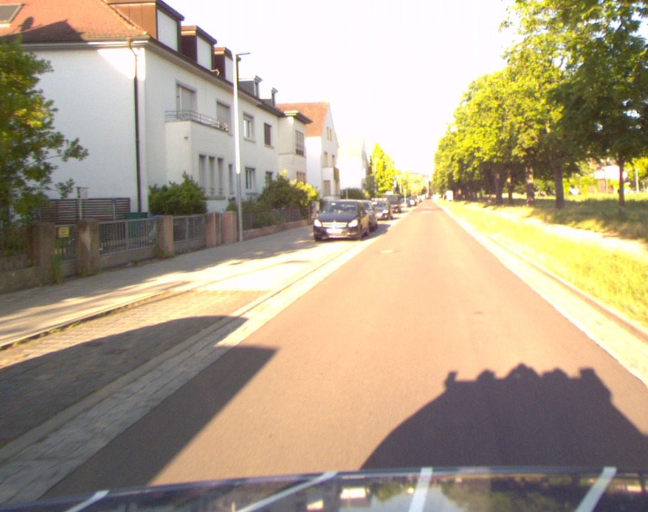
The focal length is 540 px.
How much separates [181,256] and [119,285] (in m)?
5.10

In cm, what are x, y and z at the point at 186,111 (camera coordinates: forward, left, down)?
(2426, 562, -628)

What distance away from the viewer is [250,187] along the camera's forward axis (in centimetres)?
3247

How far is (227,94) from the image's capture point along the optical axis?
28293 mm

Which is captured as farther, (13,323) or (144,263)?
(144,263)

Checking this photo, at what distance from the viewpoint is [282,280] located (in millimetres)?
11985

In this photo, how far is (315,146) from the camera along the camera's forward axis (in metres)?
51.7

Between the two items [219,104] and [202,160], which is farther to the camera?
[219,104]

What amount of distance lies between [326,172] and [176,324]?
45.5 m

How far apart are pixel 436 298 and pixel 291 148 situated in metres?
30.3

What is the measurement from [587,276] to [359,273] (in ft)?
17.2

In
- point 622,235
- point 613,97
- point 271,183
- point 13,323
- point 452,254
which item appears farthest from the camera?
point 271,183

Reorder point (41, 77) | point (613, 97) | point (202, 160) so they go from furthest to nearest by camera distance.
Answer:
point (202, 160), point (613, 97), point (41, 77)

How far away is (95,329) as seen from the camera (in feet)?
27.3

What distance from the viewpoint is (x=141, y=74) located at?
2053 cm

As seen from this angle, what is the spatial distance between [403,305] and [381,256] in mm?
7357

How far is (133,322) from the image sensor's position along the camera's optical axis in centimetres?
861

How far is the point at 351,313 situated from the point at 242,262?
7.57m

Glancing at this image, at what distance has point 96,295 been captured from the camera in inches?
428

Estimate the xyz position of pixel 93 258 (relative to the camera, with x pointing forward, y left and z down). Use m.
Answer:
(12.74, 4.70, -0.03)

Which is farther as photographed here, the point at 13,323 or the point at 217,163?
the point at 217,163

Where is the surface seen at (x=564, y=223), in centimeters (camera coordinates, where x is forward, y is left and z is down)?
(2272, -1086, -140)

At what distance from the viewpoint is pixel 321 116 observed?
54.0 metres
